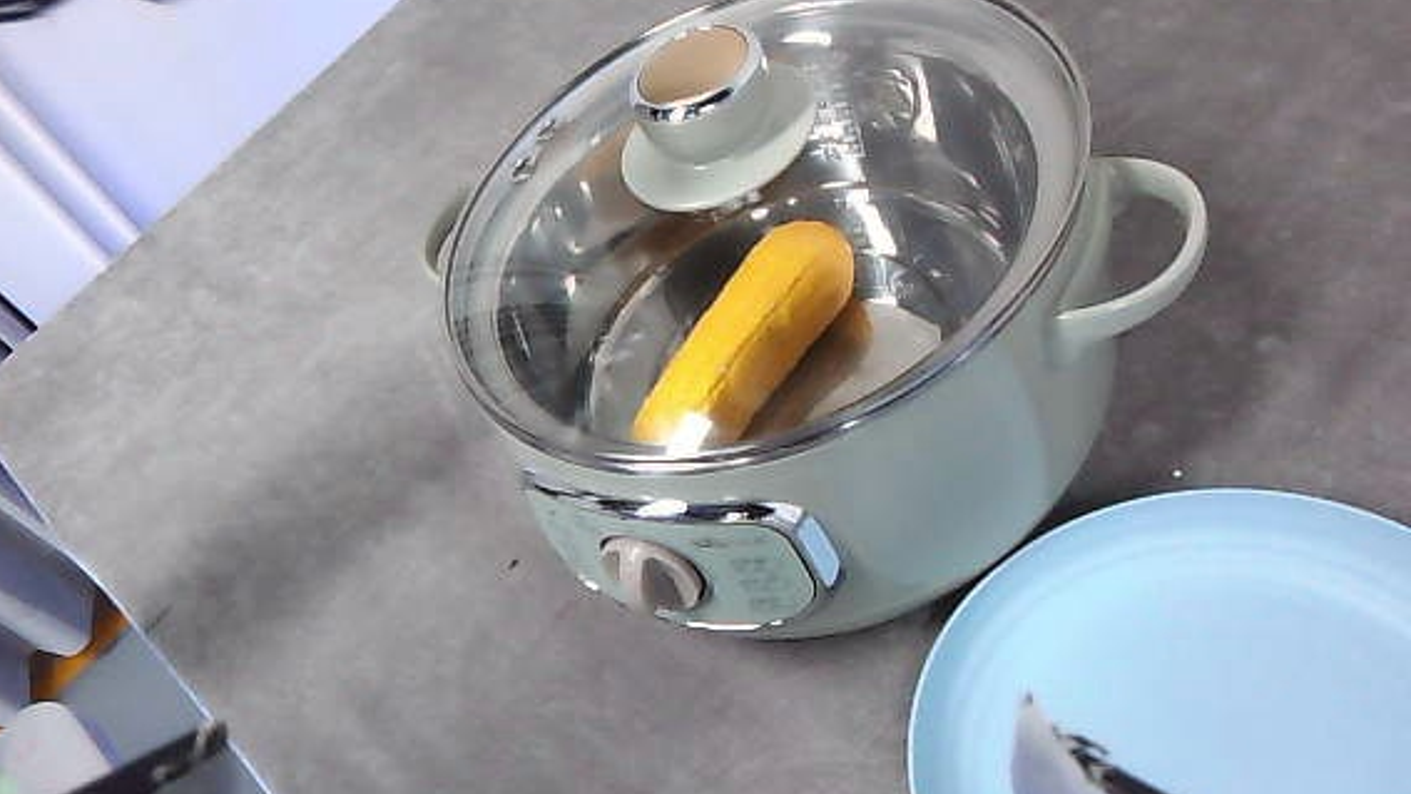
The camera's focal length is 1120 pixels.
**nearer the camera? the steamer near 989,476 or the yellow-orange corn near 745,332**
the steamer

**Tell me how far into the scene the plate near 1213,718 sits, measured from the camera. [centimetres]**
38.2 centimetres

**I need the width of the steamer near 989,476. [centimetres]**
24.6 centimetres

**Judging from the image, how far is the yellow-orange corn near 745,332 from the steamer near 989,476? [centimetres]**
11.5 centimetres

